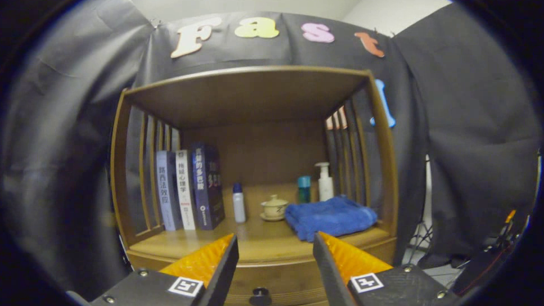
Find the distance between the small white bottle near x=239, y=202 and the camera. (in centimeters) Depth: 51.7 centimeters.
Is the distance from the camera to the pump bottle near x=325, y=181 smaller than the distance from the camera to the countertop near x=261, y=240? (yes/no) No
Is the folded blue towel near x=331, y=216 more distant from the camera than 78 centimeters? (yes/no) No
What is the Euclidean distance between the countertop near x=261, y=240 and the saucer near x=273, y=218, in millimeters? 141 millimeters or so.
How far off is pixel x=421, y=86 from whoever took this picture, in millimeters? 797 millimeters from the camera.
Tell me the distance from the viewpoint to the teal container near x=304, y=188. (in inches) The depth is 21.2 inches.
